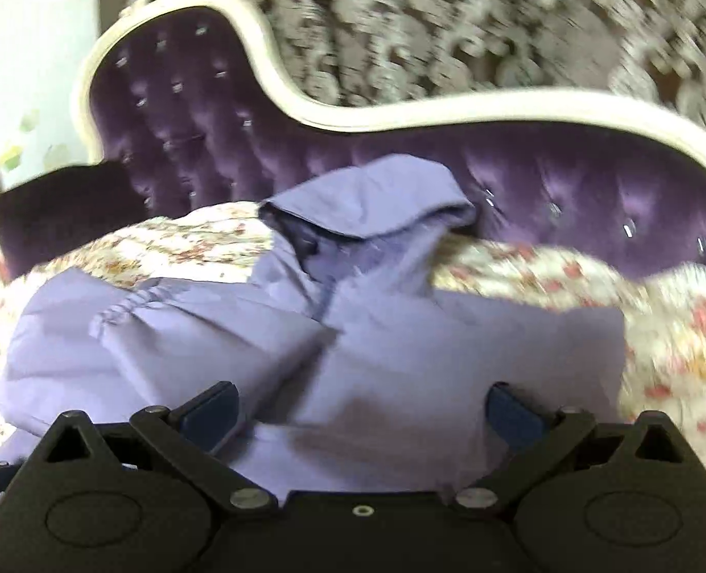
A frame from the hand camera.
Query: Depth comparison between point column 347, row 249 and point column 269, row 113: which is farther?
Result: point column 269, row 113
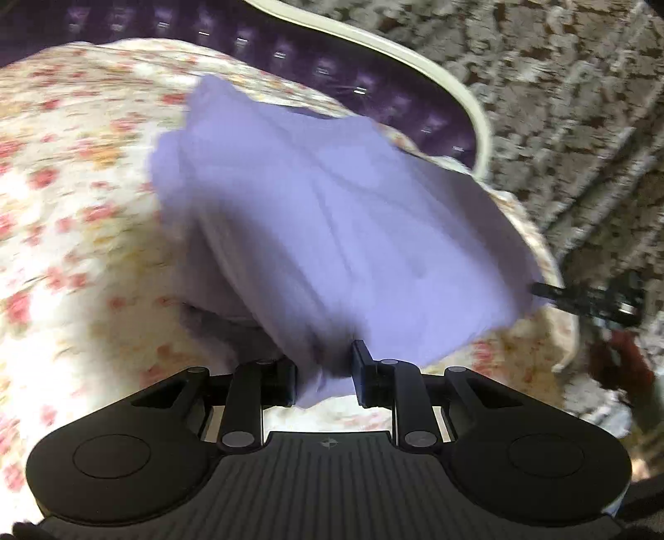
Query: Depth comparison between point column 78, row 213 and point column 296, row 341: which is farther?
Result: point column 78, row 213
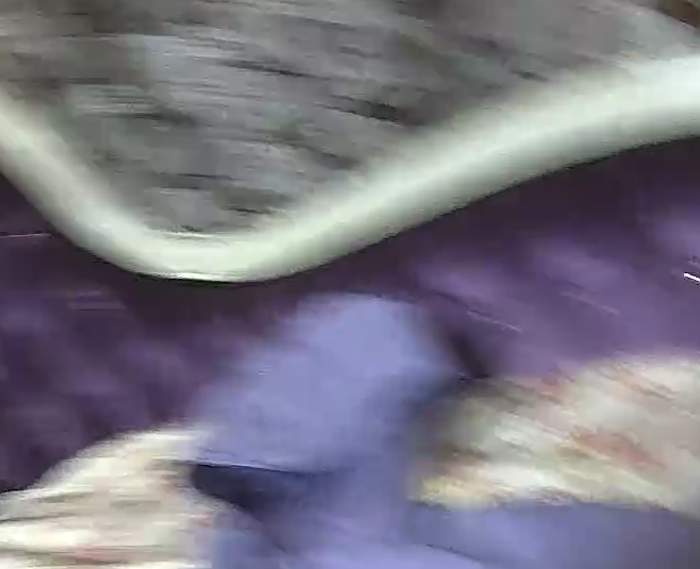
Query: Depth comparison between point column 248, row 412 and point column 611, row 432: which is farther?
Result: point column 248, row 412
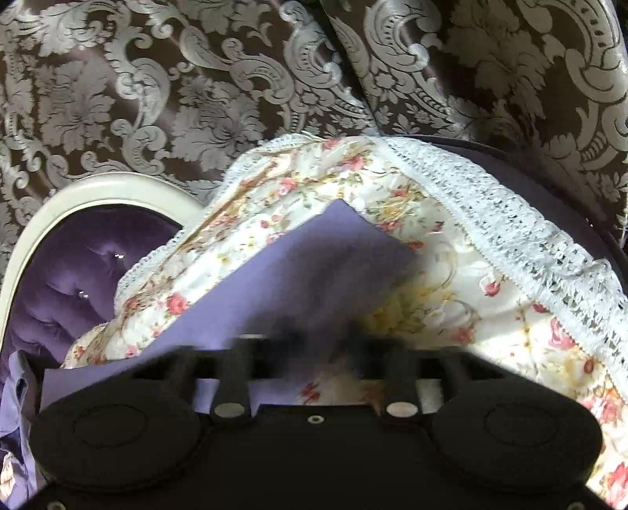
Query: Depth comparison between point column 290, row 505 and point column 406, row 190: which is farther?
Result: point column 406, row 190
